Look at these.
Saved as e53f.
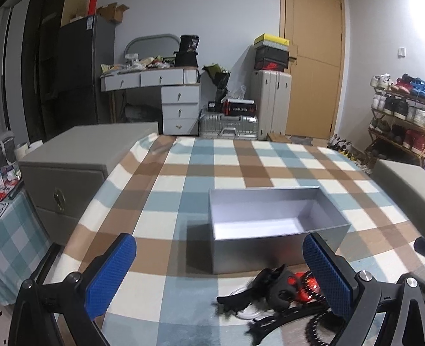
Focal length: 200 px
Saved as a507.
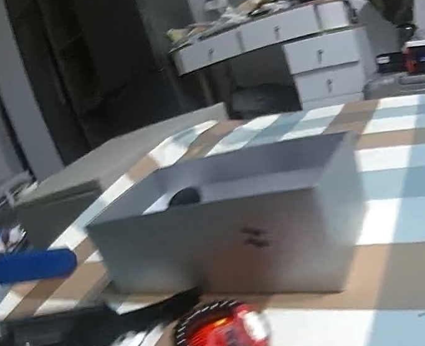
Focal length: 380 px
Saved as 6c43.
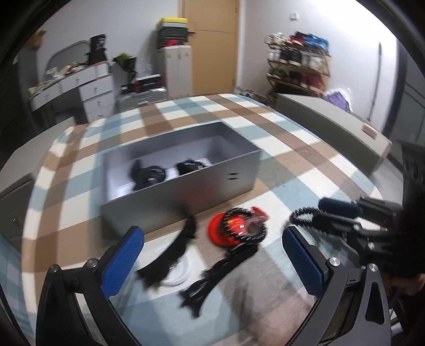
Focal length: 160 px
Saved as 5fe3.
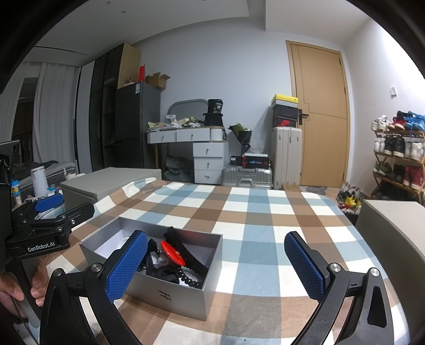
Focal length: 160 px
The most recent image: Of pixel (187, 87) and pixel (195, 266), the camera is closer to pixel (195, 266).
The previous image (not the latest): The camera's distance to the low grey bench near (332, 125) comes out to 36 cm.
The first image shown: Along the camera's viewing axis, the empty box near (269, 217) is 30 cm out.
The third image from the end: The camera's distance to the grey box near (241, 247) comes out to 22 cm.
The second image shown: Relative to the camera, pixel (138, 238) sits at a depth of 25 cm.
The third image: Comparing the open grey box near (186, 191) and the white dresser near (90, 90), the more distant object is the white dresser.
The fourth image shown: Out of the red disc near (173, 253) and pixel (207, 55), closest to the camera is the red disc near (173, 253).
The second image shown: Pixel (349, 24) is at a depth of 169 cm.
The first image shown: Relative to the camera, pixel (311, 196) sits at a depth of 29 cm.
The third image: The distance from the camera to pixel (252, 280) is 14 cm.
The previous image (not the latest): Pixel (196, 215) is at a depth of 19 cm.
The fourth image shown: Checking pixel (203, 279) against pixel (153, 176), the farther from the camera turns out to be pixel (153, 176).
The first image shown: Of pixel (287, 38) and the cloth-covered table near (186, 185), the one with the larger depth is pixel (287, 38).
